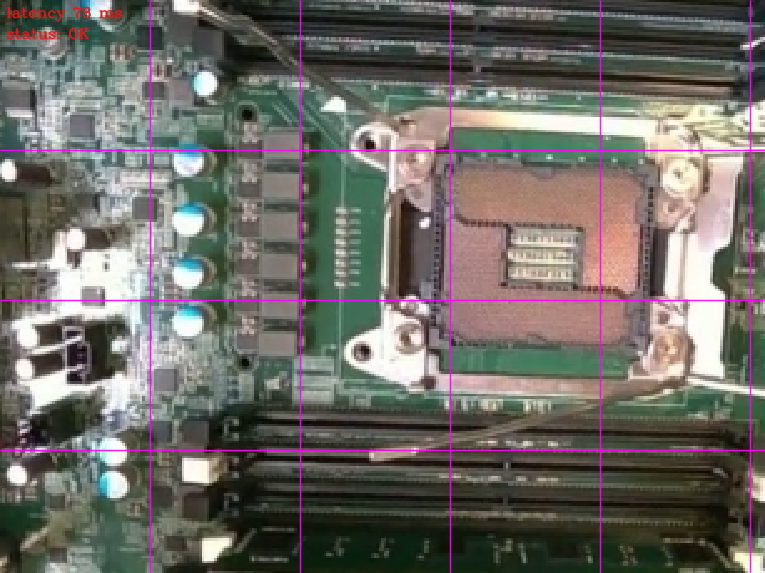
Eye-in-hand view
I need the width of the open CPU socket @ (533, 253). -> The span of the open CPU socket @ (533, 253) from edge to edge is 86 mm.
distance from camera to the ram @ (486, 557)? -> Looking through the camera, the ram @ (486, 557) is about 191 mm away.
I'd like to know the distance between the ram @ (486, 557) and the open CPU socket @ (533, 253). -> The 3D distance between the ram @ (486, 557) and the open CPU socket @ (533, 253) comes to 81 mm.
